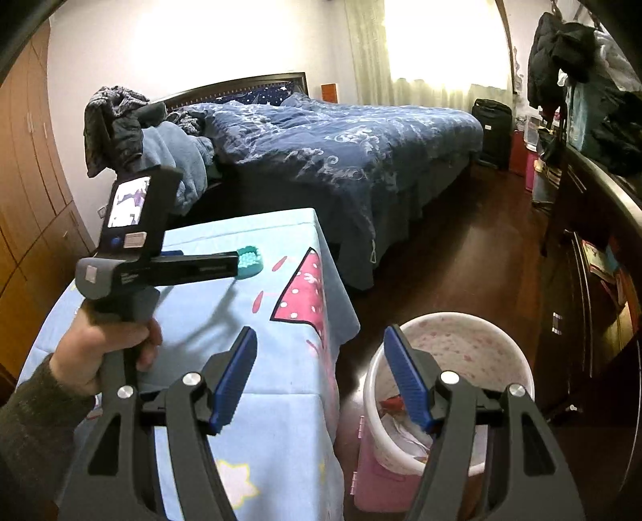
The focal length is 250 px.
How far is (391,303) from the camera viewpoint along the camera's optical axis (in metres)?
0.86

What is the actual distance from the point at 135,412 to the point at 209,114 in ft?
3.50

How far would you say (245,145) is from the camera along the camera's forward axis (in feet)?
2.50

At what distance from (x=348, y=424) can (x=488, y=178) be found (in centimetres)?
228.5

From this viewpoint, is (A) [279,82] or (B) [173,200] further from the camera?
(A) [279,82]

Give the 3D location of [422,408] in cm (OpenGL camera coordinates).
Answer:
(3.3, -4.6, -6.5)

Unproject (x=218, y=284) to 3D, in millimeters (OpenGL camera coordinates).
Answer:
(-126, -22, -283)

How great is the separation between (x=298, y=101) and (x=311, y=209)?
224.7 centimetres

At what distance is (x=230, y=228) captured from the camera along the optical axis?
397mm

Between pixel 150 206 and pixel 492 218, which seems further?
pixel 492 218

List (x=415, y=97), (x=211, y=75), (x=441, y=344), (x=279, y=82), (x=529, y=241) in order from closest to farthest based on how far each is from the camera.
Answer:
(x=441, y=344)
(x=529, y=241)
(x=211, y=75)
(x=279, y=82)
(x=415, y=97)

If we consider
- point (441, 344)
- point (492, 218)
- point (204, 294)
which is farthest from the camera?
point (492, 218)

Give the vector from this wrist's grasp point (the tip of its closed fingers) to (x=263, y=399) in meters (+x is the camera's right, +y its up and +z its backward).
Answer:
(-0.046, -0.066, -0.038)

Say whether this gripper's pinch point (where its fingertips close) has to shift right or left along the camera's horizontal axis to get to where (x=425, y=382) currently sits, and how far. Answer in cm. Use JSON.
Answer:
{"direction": "right", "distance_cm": 3.5}

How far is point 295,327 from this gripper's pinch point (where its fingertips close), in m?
0.10

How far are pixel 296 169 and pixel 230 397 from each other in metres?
0.62

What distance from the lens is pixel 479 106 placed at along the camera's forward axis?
1.74m

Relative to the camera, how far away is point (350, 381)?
641mm

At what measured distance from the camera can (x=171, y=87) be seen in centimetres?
152.7

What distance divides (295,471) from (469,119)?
70.32 inches

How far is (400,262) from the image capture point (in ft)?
3.39

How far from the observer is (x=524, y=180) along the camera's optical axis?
175.5 cm

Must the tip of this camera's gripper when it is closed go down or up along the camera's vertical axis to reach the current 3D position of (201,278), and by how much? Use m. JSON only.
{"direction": "up", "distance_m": 0.026}

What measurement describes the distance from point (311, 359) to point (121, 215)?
0.20m

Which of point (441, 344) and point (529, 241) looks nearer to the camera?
point (441, 344)

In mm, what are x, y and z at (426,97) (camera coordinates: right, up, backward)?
(1262, 2041, -2272)

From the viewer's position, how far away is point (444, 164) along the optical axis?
3.435ft
